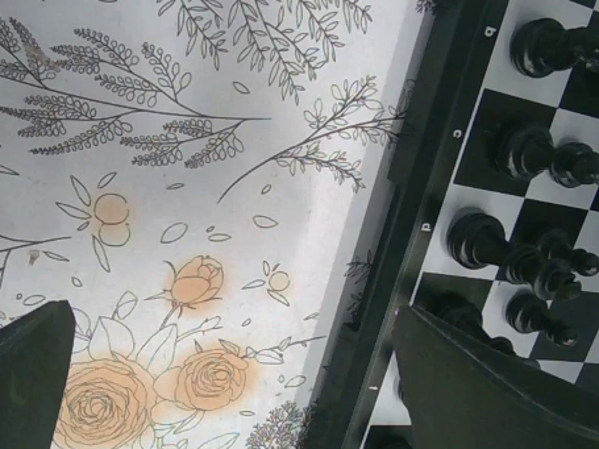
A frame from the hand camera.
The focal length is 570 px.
> Estimate the distance from the camera to point 179,341. Report lengths in centimetres.
Depth: 19.3cm.
> How far does the camera sit from point 338,267 in centimetres?
Point 338,267 sits about 20.8cm away.
> So which is further, point 45,170 or point 478,195?
That would be point 478,195.
> Compute the depth of point 486,217 in camera coordinates. Report lengths in centimetres.
It's about 19.8cm away.
> What is the depth value of point 291,183 in centimetres?
19.0cm, roughly.
> Based on this photo, what's the distance between point 45,170 and point 232,131 in centimetres?
Best guess: 5.7cm.
> Could you estimate how far point 232,131 is from the camera in centimetres?
Around 17.7cm.
